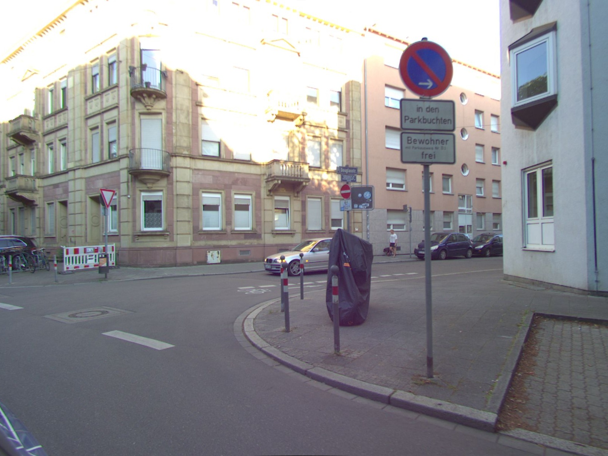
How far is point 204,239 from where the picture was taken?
18.5 metres

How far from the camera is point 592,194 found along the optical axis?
777 cm

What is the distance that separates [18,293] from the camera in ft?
36.7

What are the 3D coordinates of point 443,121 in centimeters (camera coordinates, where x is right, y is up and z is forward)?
(141, 105, 384)

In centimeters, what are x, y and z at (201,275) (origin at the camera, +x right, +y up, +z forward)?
(-423, -192, 1574)

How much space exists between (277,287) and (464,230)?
22.7 m

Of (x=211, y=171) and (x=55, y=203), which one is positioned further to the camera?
(x=55, y=203)

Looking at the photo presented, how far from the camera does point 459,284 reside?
1055cm

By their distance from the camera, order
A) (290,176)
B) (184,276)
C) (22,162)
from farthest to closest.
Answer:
(22,162) → (290,176) → (184,276)

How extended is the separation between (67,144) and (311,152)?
13910mm

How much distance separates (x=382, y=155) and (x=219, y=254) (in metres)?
12.7

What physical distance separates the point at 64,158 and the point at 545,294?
24716 millimetres

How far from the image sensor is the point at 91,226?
66.2 ft

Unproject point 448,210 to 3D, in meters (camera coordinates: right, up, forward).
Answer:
(10.78, 1.25, 28.34)

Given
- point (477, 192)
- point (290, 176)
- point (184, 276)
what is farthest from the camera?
point (477, 192)

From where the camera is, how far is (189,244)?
18.0m

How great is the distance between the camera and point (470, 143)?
98.8 ft

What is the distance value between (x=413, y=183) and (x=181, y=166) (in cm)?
1590

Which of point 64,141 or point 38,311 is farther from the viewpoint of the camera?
point 64,141

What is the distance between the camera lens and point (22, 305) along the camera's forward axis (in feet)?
28.1

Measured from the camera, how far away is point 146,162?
17.7 meters

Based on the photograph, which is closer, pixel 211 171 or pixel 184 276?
pixel 184 276

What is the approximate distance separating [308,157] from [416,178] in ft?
29.1
